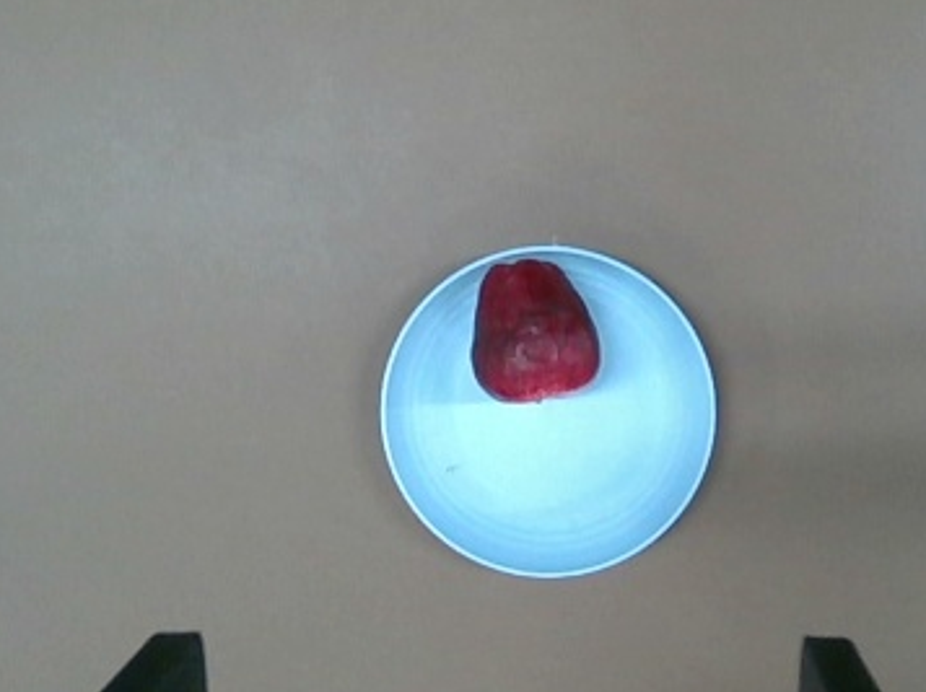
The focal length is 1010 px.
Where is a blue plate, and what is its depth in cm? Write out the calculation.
Position in the image: (566, 485)
Endpoints: (382, 412), (714, 412)
Size in pixels = 714 - 382 = 332 px
True size ≈ 19.8 cm
Depth = focal length · true size / size in pixels = 1010 · 19.8 / 332 = 60.2 cm
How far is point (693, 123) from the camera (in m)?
0.608
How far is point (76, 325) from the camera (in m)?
0.617
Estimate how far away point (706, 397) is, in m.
0.600
